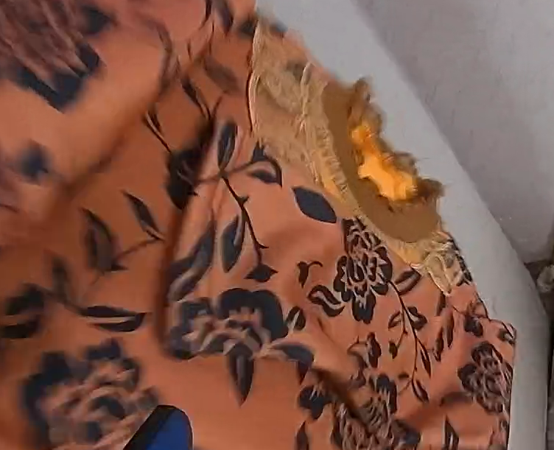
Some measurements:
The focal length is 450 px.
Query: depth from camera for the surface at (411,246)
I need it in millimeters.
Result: Estimated at 374 millimeters.
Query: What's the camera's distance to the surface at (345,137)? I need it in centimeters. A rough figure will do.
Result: About 32 centimeters.
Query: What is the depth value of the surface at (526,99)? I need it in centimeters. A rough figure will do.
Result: Around 52 centimeters.
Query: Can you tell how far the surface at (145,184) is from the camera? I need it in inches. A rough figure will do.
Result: It's about 8 inches away.
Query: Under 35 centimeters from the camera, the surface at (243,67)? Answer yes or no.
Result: yes
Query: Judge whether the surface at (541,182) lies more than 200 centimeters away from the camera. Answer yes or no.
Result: no
